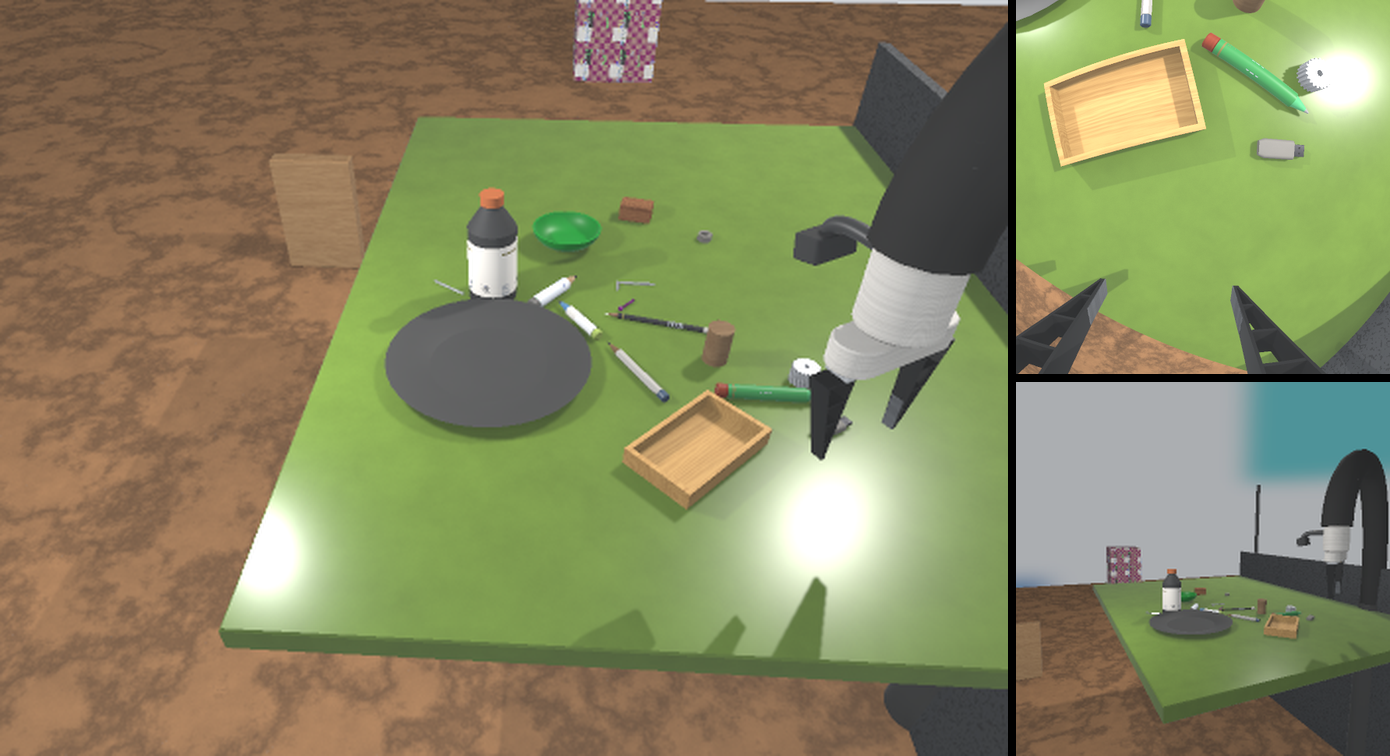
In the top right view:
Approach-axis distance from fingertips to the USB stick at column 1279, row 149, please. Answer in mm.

Approx. 95 millimetres.

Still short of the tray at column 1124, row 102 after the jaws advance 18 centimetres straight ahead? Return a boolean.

False

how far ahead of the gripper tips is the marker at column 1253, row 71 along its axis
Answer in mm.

Looks like 86 millimetres.

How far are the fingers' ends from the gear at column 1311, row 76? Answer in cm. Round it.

About 22 centimetres.

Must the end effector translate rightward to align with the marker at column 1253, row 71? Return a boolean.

True

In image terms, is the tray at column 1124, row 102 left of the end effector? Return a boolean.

True

